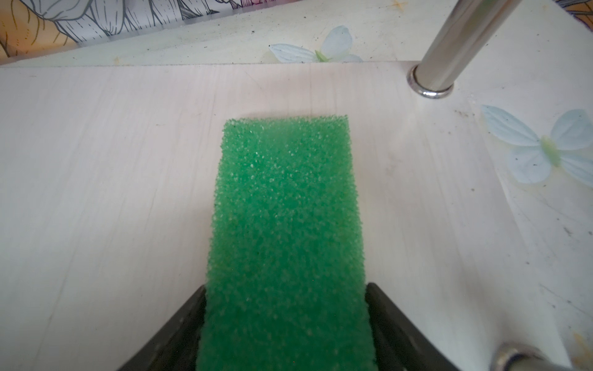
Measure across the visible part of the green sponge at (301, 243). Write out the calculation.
Real span: about 6.5 cm
Endpoints: (211, 245), (362, 243)
Span in the image = sqrt((362 - 211)^2 + (245 - 243)^2) = 151 px
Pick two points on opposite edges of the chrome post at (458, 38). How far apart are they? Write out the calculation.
Real span: about 2.4 cm
Endpoints: (442, 26), (476, 52)
Span in the image = sqrt((476 - 442)^2 + (52 - 26)^2) = 43 px
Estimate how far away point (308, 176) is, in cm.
10.0
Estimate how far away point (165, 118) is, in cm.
14.1
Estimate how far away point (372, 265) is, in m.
0.104
